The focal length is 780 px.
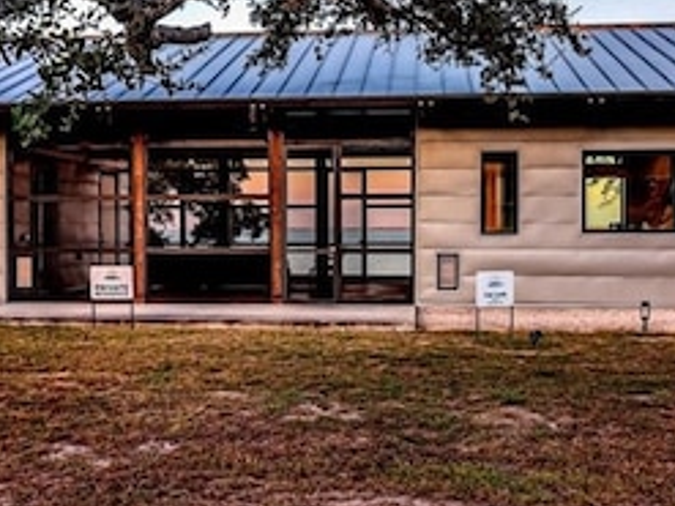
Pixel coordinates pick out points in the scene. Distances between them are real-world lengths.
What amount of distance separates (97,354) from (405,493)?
16.6ft

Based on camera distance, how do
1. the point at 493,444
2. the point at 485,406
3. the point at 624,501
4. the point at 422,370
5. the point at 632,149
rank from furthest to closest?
1. the point at 632,149
2. the point at 422,370
3. the point at 485,406
4. the point at 493,444
5. the point at 624,501

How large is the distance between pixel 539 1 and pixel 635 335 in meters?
4.69

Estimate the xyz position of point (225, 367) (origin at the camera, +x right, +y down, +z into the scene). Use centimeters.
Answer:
(-109, 113, 771)

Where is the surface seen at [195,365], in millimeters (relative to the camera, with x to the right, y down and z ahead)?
(-1403, 1119, 7850)

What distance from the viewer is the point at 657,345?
8753 mm

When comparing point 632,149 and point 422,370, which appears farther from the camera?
point 632,149

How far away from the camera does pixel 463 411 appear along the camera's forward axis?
6098 mm

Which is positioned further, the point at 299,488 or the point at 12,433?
the point at 12,433

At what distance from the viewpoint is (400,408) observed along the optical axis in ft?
20.3

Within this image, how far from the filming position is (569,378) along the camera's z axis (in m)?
7.15

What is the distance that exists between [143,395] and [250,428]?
1411 millimetres

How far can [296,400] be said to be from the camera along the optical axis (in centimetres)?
648

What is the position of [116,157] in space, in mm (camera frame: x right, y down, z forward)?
(-3898, -1688, 14029)

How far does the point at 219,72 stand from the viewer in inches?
492

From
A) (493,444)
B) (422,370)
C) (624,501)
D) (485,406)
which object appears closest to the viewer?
(624,501)

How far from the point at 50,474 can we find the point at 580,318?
7599mm

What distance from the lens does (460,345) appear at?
8783 millimetres

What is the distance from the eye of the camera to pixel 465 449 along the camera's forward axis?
16.9ft

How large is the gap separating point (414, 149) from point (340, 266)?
2.21 m

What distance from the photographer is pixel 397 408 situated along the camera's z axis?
619 centimetres

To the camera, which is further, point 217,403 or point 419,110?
point 419,110

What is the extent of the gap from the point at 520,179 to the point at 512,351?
11.8 ft
